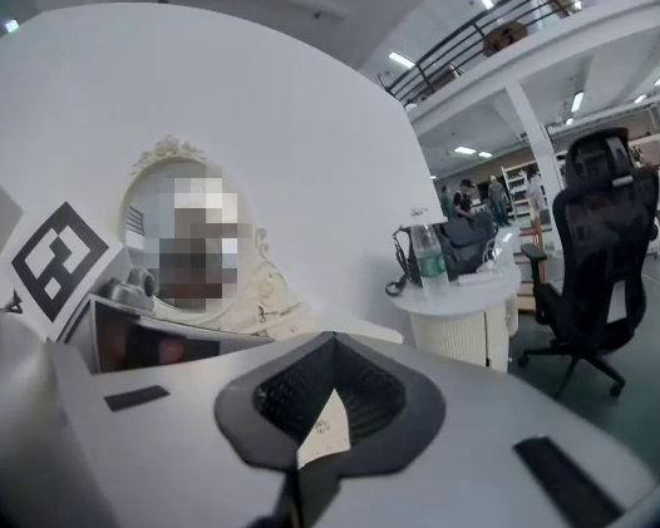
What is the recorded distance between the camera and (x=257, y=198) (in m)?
0.706

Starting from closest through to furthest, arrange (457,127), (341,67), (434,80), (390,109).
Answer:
(341,67), (390,109), (434,80), (457,127)

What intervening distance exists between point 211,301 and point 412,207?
1.280 metres

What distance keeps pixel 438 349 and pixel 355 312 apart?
414 millimetres

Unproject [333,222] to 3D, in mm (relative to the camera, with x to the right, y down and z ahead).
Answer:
(15, -197, 886)

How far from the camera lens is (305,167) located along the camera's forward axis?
2.682 ft

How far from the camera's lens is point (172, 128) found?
0.513 meters

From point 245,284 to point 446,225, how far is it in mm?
837

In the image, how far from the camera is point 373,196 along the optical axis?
103.1 cm

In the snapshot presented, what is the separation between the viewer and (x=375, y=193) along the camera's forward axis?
1.041 metres

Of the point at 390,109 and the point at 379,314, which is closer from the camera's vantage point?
the point at 379,314

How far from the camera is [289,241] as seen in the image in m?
0.772

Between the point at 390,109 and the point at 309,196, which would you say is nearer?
the point at 309,196

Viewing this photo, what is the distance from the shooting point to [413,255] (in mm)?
706

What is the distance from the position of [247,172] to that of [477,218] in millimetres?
992

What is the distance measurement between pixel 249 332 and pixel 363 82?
1.761m

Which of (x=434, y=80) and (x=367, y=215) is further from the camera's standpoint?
(x=434, y=80)

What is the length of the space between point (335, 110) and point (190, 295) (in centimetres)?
120.3

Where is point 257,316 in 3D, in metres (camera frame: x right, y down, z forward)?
(-0.261, 0.194, 0.665)

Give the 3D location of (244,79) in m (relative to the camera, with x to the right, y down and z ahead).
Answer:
(-0.440, -0.899, 0.642)

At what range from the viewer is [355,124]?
38.98 inches

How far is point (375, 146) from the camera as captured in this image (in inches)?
42.00

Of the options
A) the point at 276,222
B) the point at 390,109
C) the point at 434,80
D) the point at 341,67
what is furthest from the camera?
the point at 434,80
